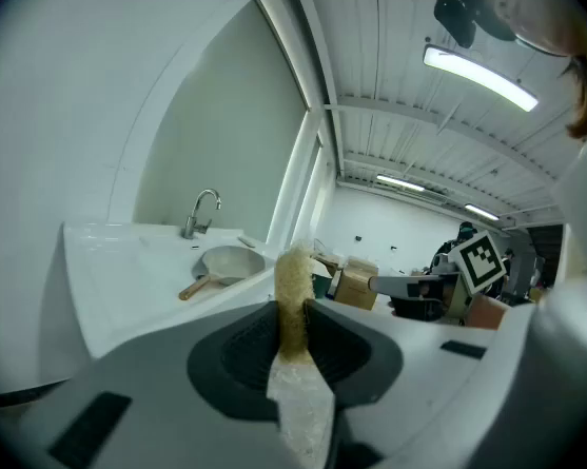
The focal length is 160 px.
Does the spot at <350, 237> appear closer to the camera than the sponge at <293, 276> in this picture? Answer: no
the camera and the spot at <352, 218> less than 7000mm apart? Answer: yes
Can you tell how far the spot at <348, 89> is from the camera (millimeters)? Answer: The depth is 1622mm.
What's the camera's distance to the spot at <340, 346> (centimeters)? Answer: I'd estimate 6.9cm.
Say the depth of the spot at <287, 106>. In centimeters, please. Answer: The depth is 139.8cm.
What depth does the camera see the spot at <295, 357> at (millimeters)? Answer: Around 102mm.
